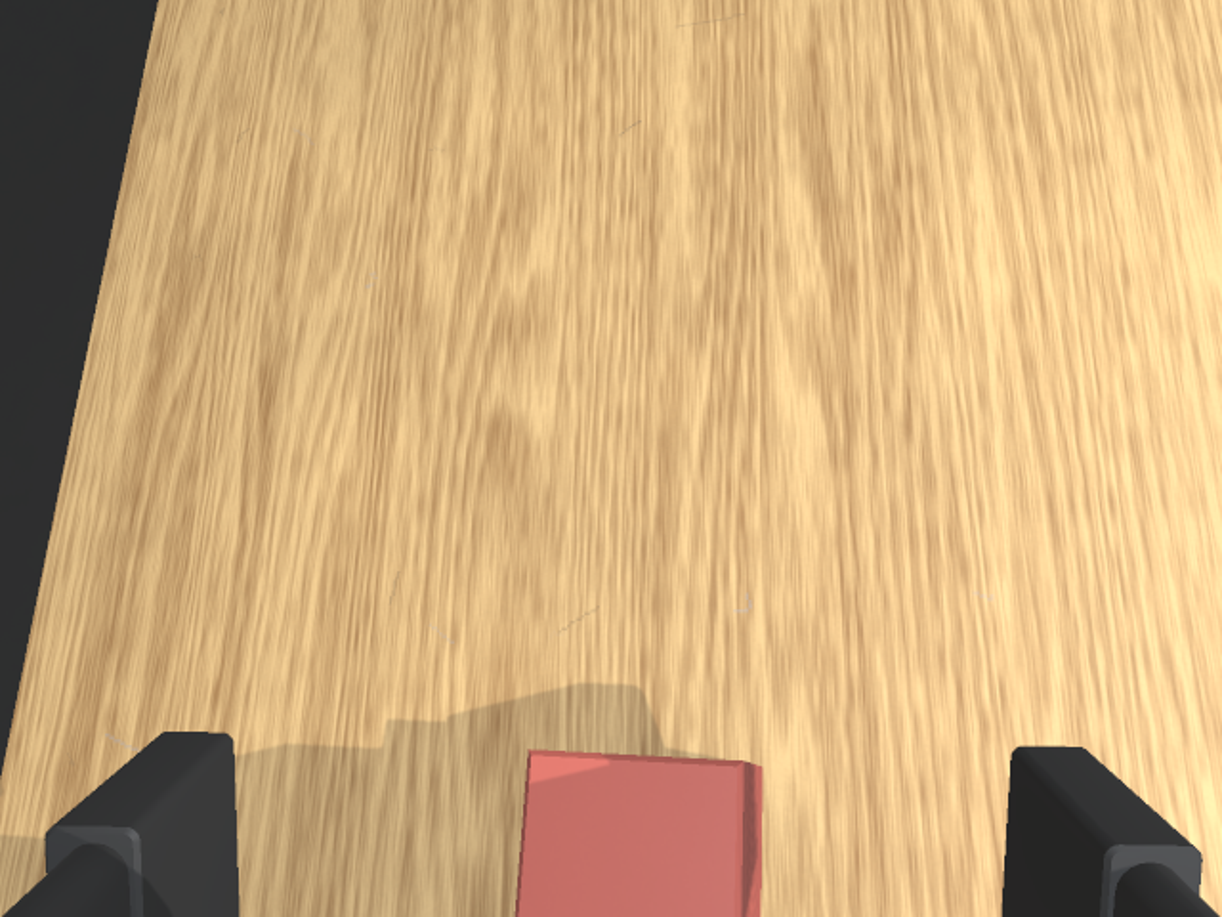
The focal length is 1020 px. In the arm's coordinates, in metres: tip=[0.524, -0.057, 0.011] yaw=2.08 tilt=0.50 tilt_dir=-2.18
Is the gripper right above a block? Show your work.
Block: at (640, 837)
Where the gripper would land: (667, 830)
Offset right in the image ≈ -0.004 m
Offset up in the image ≈ -0.001 m
Image right, in the arm's axes = (cos(yaw), sin(yaw)) = (cos(2.08), sin(2.08)) = (-0.487, 0.873)
Image up, in the arm's axes = (-sin(yaw), cos(yaw)) = (-0.873, -0.487)
Move = offset right · image right + offset up · image up = -0.004 · (-0.487, 0.873) + (-0.001) · (-0.873, -0.487) = (0.003, -0.003) m
Target = tip + move = (0.524, -0.057) + (0.003, -0.003) = (0.527, -0.060) m
Length of the move = √(0.003² + (-0.003)²) = 0.004 m
Lined up (within 0.02 m)? 0.004 < 0.02, so yes
